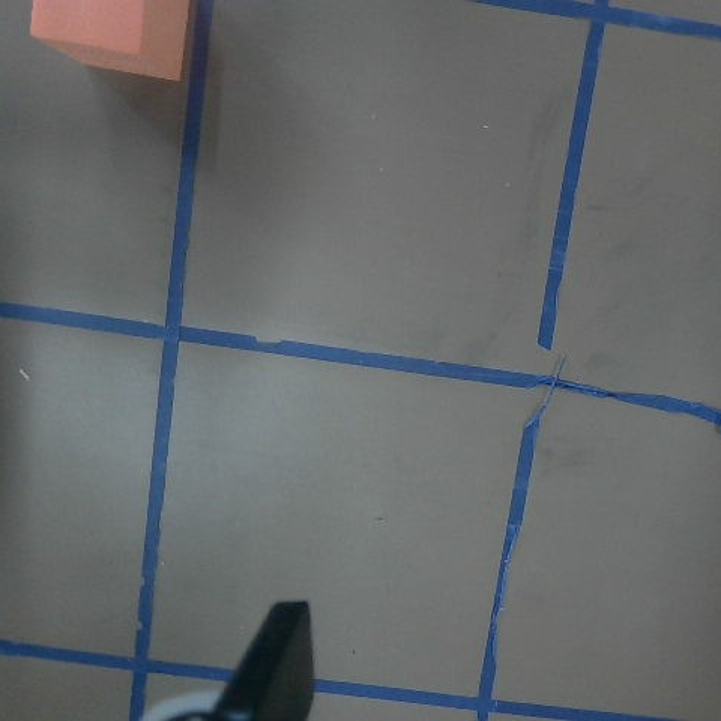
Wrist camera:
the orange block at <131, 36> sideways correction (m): left by 0.196
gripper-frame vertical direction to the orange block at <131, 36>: up
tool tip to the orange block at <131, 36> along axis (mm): 238
